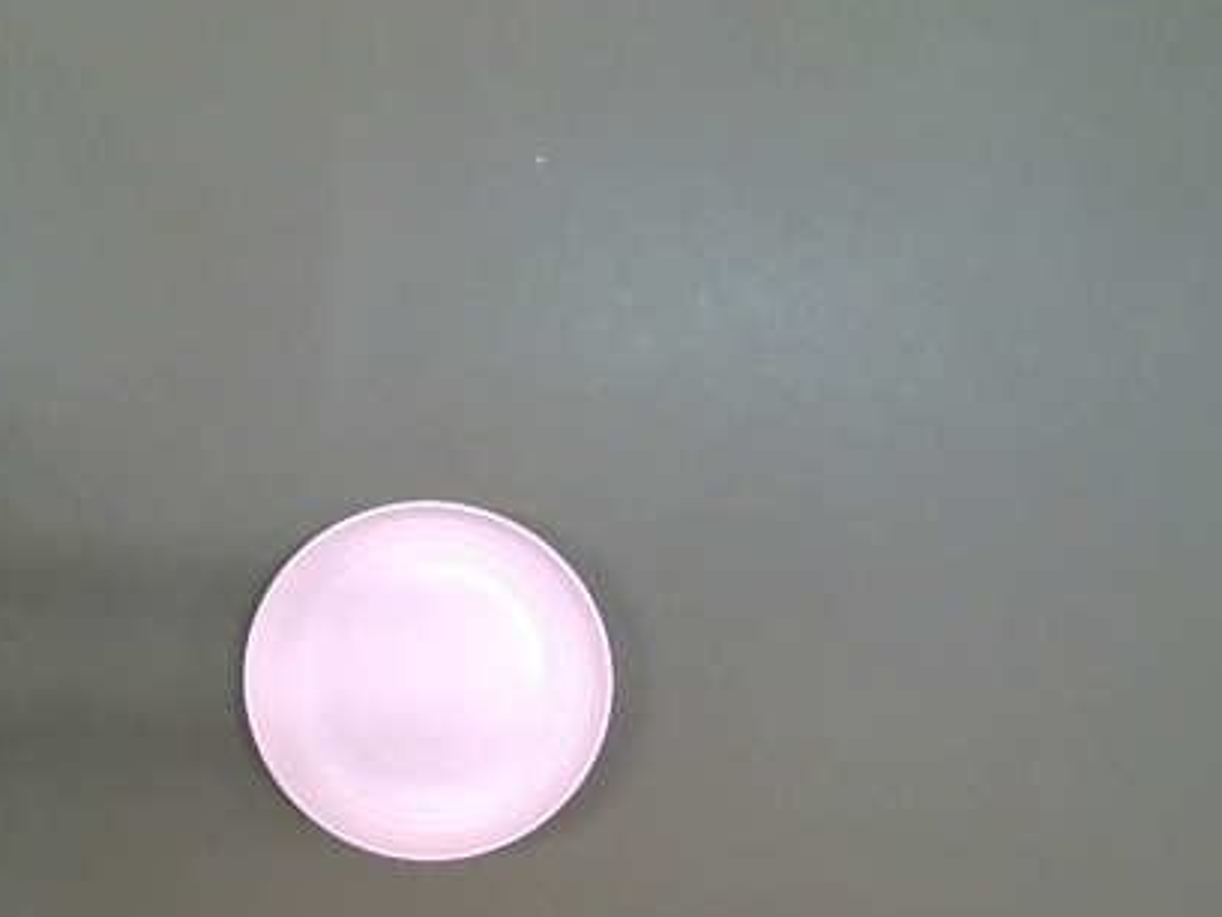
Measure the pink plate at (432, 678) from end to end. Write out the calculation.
True span ≈ 19.8 cm
Edge pixels: (244, 681), (612, 681)
Span in the image = 612 - 244 = 368 px
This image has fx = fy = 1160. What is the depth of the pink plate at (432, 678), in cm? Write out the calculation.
Depth = focal length × true span / span in the image = 1160 × 19.8 / 368 = 62.4 cm
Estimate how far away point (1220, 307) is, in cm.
63.4
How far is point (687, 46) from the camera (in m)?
0.60
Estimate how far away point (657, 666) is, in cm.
65.2
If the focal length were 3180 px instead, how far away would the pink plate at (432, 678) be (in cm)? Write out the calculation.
Depth = focal length × true span / span in the image = 3180 × 19.8 / 368 = 171.1 cm
